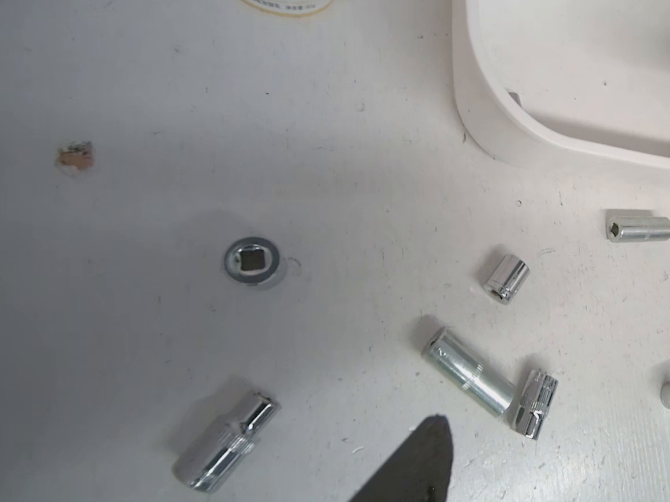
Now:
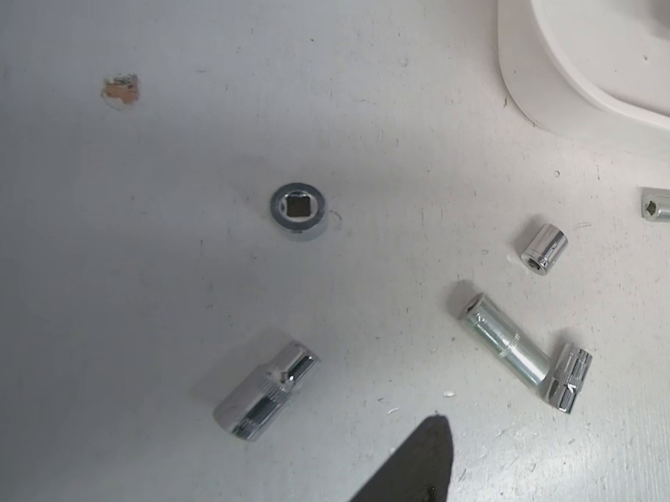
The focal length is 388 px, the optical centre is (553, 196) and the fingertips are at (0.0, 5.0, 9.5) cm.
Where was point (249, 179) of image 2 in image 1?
[205, 235]
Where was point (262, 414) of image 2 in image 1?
[222, 464]
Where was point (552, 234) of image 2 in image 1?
[513, 264]
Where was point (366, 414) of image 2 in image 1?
[330, 455]
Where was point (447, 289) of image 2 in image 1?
[410, 325]
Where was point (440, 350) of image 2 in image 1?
[404, 385]
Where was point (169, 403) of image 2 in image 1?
[127, 461]
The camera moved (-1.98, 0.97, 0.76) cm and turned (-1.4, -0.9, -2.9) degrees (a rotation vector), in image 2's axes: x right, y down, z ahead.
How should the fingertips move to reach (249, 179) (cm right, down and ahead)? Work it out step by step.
Match in image 1: (205, 235)
Lens distortion: small
With the camera's turn undone = (205, 235) rotated by (1.4, 0.9, 2.9) degrees = (215, 208)
Disparity in x = 215 - 249 = -34 px
Pixels from centre = 215 - 553 = -338 px
Depth = (focal length · move right - pixels from centre · move ahead) / disparity = (388 · (-1.98) - (-338) · 0.76) / (-34) = (-768.24 - (-256.88)) / (-34) = -511.36 / (-34) = 15.0 cm
Right of the camera = (x - centre x) · depth / focal length = (249 - 553) · 15.0 / 388 = -11.8 cm
Down from the camera = (y - centre y) · depth / focal length = (179 - 196) · 15.0 / 388 = -0.7 cm
Offset = (right, down, depth) - fingertips = (-11.8, -0.7, 15.0) - (0.0, 5.0, 9.5) = (-11.8, -5.7, 5.5) cm
Is that point where the fingertips would close? no
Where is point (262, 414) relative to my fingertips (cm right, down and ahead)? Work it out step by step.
Match in image 1: (222, 464)
Lens distortion: small
With the camera's turn undone = (222, 464) rotated by (1.4, 0.9, 2.9) degrees = (225, 431)
Disparity in x = 225 - 262 = -37 px
Pixels from centre = 225 - 553 = -328 px
Depth = (focal length · move right - pixels from centre · move ahead) / disparity = (388 · (-1.98) - (-328) · 0.76) / (-37) = (-768.24 - (-249.28)) / (-37) = -518.96 / (-37) = 14.0 cm
Right of the camera ≈ -10.6 cm
Down from the camera ≈ 7.4 cm
Offset = (right, down, depth) - fingertips = (-10.6, 7.4, 14.0) - (0.0, 5.0, 9.5) = (-10.6, 2.4, 4.5) cm
Is that point where the fingertips would close? no
